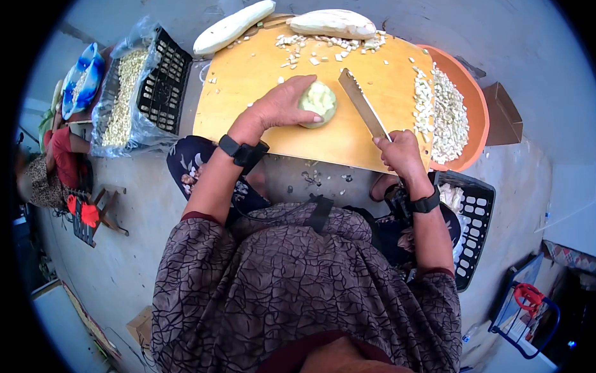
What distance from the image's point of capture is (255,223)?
36.9 cm

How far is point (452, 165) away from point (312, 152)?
553 mm

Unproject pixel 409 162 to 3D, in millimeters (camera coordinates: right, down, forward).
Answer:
(176, -39, 273)

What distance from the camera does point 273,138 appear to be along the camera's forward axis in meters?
0.429

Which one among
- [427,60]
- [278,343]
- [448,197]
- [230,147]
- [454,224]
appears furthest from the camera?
[448,197]

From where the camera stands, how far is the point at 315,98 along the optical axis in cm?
33.9

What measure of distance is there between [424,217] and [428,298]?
13.6 cm

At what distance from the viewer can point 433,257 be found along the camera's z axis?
27.0 cm

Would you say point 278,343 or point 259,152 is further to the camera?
point 259,152

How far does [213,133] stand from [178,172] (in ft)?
0.433

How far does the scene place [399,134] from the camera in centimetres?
30.3

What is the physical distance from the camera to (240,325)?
14.4cm

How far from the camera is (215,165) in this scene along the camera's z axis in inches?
11.18

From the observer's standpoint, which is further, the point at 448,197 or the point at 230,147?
the point at 448,197

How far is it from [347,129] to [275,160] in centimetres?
37.2

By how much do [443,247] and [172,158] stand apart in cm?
53.9

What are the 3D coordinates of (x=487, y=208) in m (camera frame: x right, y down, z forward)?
(0.755, 0.086, 0.507)

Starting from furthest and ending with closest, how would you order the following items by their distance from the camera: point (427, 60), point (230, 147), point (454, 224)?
point (427, 60), point (454, 224), point (230, 147)

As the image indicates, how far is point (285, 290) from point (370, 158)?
0.340 meters

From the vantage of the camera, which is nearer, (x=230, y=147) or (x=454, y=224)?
(x=230, y=147)

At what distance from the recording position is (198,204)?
10.71 inches

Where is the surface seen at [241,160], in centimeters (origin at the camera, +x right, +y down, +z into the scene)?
(-8.8, -4.1, 29.7)

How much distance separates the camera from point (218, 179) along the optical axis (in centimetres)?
27.9
